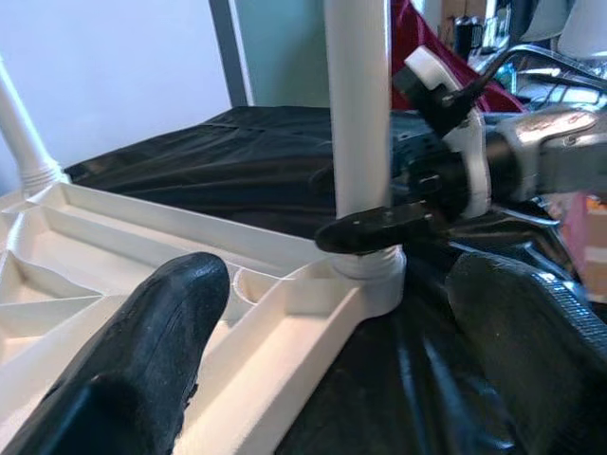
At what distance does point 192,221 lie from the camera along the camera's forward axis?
1.184ft

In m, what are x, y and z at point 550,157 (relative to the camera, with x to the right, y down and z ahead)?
(0.152, -0.043, 0.237)

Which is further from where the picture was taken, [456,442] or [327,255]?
[327,255]

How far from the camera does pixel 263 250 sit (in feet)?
1.043

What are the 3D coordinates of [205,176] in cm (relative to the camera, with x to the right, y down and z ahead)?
(-13.9, -6.9, 52.5)

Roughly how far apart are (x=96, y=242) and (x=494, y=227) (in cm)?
38.3

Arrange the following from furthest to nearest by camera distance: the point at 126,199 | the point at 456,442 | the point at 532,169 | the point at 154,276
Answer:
the point at 126,199 > the point at 532,169 > the point at 456,442 > the point at 154,276

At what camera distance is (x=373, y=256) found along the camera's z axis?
0.815ft

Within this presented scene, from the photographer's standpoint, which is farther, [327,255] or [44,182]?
[44,182]

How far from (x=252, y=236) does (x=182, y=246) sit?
81 mm

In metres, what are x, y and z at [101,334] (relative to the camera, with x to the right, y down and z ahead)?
(-0.035, 0.018, 0.064)

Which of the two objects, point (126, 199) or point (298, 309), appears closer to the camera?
point (298, 309)

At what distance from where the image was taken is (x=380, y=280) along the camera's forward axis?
0.252 m

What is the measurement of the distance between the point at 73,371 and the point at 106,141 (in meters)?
0.741

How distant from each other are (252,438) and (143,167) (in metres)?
0.517

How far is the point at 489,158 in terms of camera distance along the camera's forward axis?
236 millimetres

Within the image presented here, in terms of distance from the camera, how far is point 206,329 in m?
0.086

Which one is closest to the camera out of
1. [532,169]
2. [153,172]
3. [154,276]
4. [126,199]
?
[154,276]

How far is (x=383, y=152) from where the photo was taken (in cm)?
22.2

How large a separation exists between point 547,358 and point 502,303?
0.015 metres

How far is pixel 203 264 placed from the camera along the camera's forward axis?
8.8 cm

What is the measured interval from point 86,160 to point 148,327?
662 millimetres

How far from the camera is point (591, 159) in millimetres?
233
